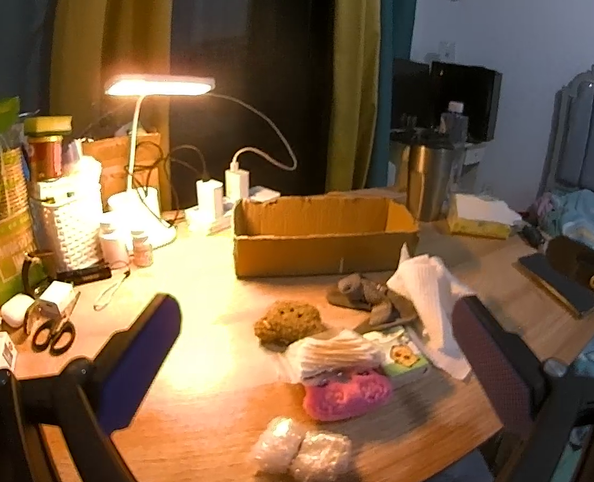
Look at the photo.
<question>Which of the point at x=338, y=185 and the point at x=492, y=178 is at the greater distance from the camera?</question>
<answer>The point at x=492, y=178.</answer>
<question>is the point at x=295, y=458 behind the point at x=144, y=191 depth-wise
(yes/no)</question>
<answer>No.</answer>
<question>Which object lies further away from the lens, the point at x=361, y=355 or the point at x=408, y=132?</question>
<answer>The point at x=408, y=132.</answer>
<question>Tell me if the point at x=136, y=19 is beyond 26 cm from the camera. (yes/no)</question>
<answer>Yes.</answer>
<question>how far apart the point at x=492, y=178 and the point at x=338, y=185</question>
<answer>143.2 cm.</answer>
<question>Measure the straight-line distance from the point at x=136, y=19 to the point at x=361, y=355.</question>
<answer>70.6 cm.</answer>
